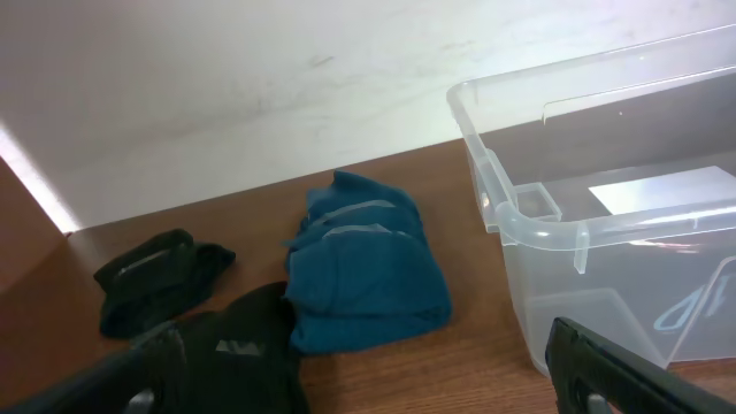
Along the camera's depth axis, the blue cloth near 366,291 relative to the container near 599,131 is closer.
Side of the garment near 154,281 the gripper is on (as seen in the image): right
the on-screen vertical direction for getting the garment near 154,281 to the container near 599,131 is up
